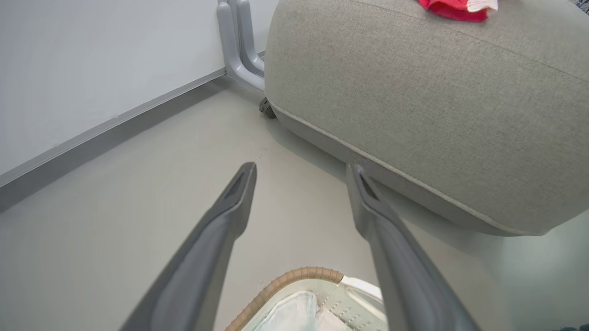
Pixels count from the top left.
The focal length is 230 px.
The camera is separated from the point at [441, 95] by 29 cm.
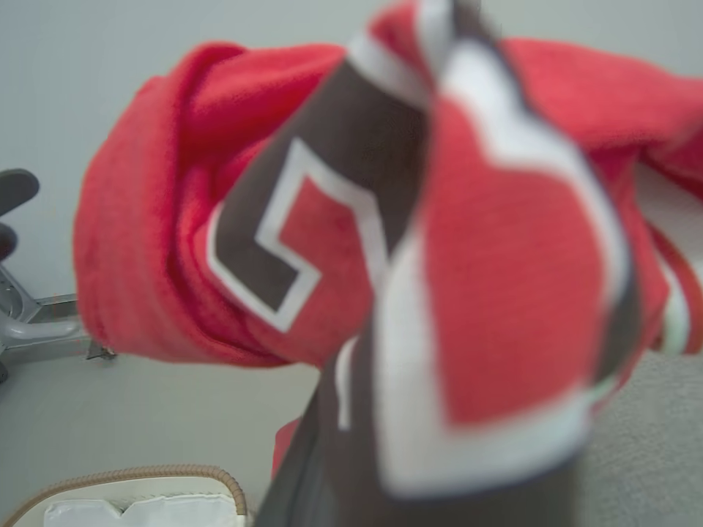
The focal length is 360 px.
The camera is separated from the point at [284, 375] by 71 cm.
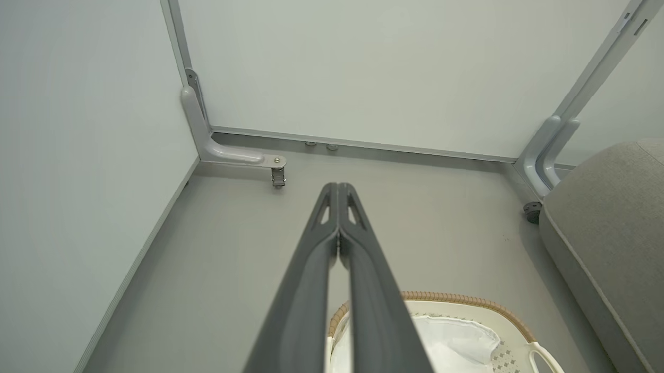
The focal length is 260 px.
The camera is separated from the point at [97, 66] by 33 cm.
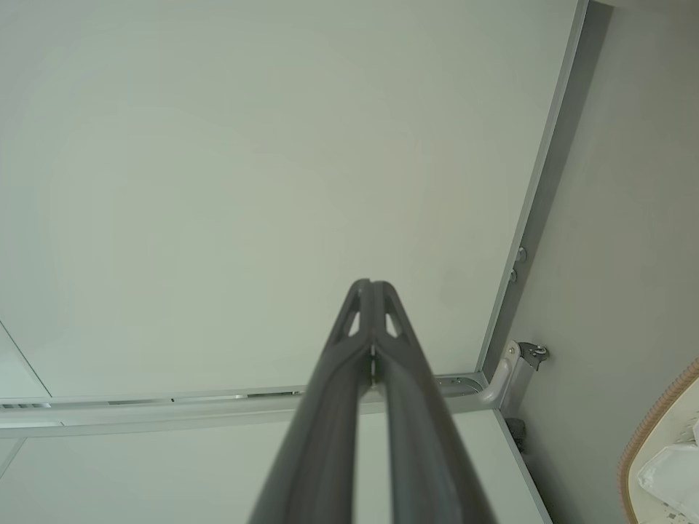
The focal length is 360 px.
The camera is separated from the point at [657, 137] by 52 cm.
